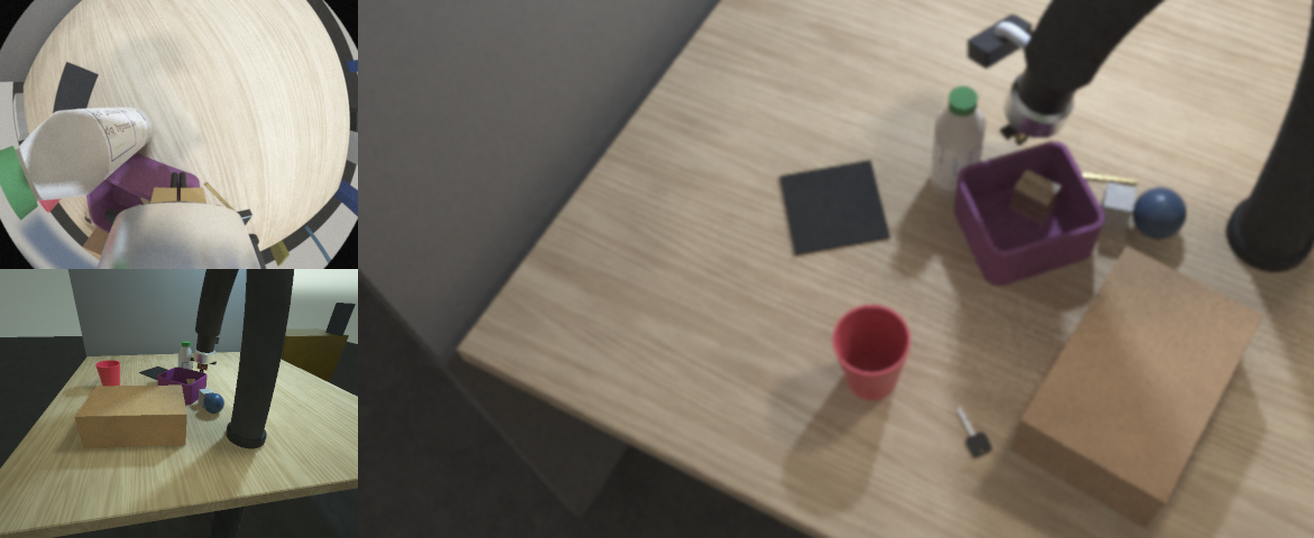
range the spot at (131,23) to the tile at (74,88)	135 mm
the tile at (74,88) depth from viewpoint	140 mm
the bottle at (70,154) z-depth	38 mm
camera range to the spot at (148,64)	131 mm
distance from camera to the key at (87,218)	211 mm
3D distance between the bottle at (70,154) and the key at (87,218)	344 mm
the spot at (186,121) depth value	142 mm
